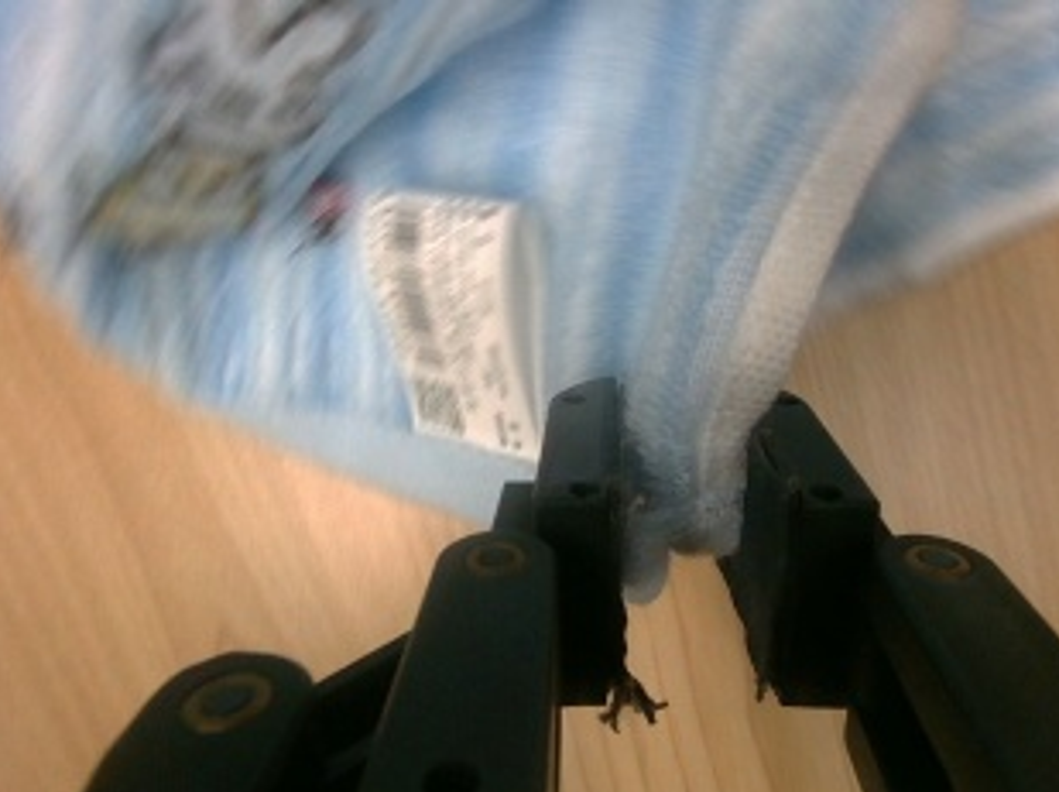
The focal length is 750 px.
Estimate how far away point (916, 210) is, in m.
0.148
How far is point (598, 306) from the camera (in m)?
0.132
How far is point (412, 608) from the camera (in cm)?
17.0
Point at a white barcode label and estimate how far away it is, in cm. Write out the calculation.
Position in the image: (457, 324)
Edges: (450, 197), (450, 437)
Size in the image = 437 - 197 = 240 px
Actual size ~ 4.9 cm
Depth = focal length * actual size / size in the image = 750 * 4.9 / 240 = 15.3 cm
